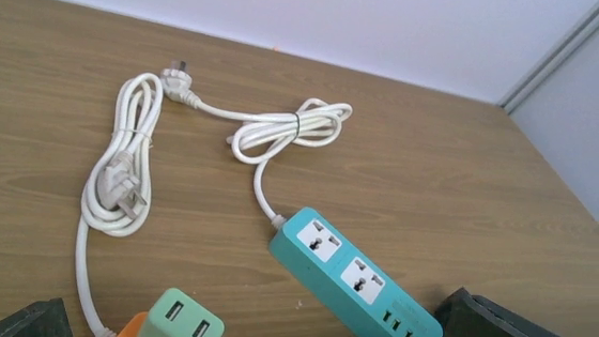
Along the image's horizontal, which way should someone push the green adapter near 177,331 to move it toward the teal power strip near 353,286, right or left?
right
Suppose the green adapter near 177,331 gets carried past the teal power strip near 353,286 to its far side. Would it go left or right across the image?
right
